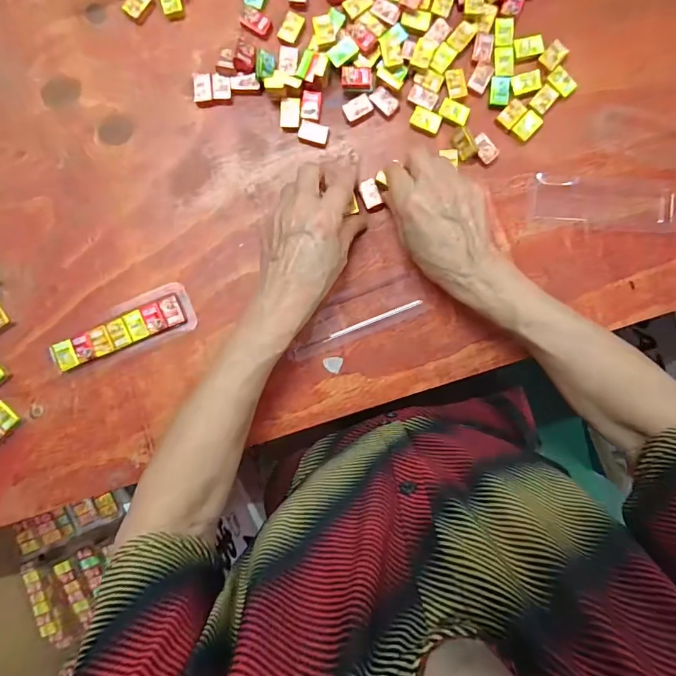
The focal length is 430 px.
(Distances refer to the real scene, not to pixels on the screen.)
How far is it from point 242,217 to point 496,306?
238 millimetres

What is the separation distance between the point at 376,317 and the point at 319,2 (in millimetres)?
295

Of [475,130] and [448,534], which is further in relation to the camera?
[475,130]

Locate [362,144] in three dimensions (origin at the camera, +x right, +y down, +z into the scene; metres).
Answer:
(0.023, -0.179, 0.388)

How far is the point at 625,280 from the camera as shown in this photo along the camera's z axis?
1.262 feet

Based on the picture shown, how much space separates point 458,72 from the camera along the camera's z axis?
36.9cm

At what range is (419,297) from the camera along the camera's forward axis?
0.391 meters

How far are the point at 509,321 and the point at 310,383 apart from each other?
0.183 metres

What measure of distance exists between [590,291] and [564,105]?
0.172 metres

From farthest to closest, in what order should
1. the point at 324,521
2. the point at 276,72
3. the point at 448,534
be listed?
the point at 276,72 > the point at 324,521 > the point at 448,534

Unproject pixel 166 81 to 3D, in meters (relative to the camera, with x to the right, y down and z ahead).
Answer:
(-0.156, -0.235, 0.391)

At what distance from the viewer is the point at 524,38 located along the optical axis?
1.199 ft

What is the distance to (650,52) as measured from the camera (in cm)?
36.9

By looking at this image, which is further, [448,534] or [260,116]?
[260,116]

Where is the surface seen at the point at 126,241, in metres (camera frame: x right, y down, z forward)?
(-0.193, -0.089, 0.403)

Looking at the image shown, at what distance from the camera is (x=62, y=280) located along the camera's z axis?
40.6cm

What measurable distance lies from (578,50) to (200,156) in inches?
14.12

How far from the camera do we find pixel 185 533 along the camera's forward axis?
1.071ft

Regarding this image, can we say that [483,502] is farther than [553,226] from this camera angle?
No

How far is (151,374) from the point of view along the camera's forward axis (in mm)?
409

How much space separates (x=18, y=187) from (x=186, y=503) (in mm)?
322

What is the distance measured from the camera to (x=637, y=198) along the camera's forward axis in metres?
0.380

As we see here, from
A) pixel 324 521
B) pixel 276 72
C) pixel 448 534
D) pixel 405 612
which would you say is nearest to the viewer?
pixel 405 612
